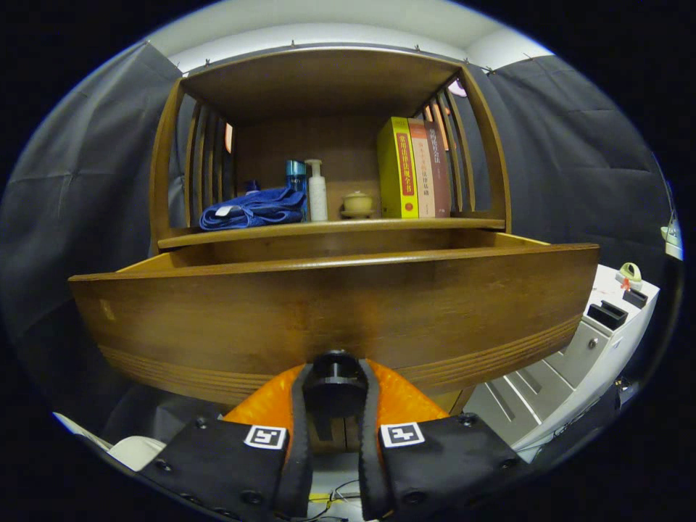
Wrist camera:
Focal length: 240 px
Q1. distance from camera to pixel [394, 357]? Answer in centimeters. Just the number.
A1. 14.7

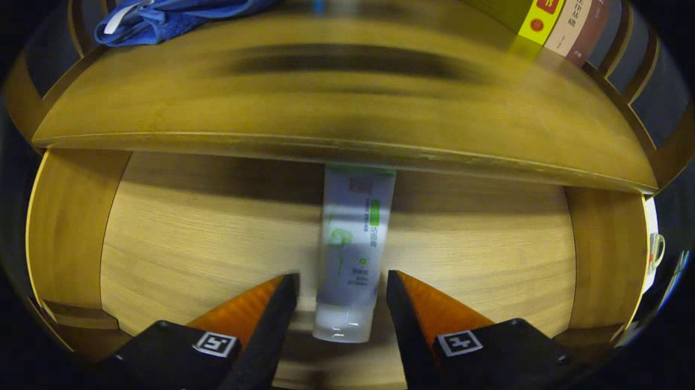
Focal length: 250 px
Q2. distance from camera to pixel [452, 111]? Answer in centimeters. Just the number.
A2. 8.3

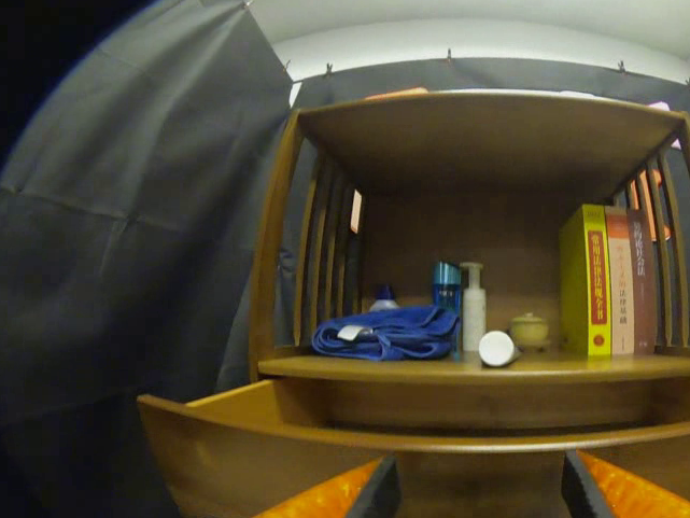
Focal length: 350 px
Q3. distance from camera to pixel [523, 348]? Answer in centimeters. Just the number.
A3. 52.7

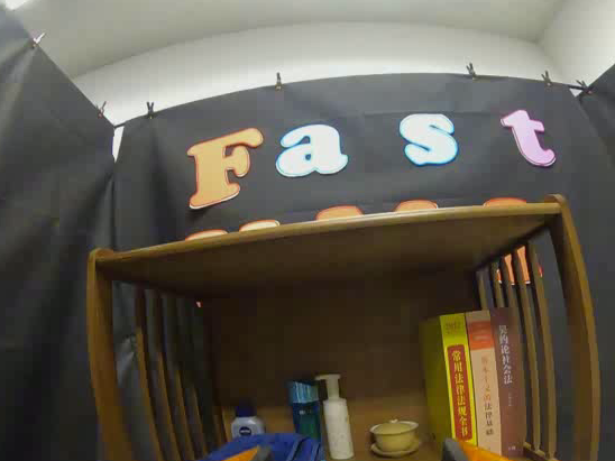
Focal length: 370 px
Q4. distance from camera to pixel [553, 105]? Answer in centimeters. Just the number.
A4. 130.2

